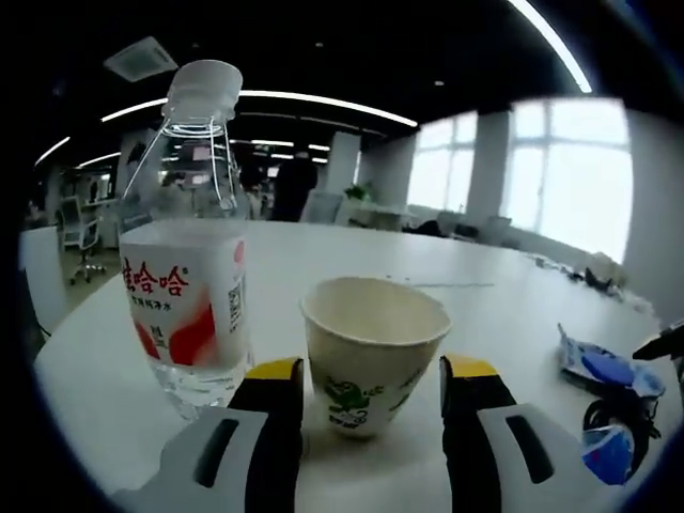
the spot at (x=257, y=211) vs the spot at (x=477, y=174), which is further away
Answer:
spot at (x=477, y=174)
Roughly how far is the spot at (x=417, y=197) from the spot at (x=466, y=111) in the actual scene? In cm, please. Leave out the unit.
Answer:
197
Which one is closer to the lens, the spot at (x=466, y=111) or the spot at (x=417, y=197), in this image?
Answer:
spot at (x=466, y=111)
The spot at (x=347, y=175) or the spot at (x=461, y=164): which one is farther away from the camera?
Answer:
spot at (x=347, y=175)
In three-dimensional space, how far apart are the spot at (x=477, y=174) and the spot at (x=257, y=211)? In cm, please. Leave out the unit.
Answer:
292
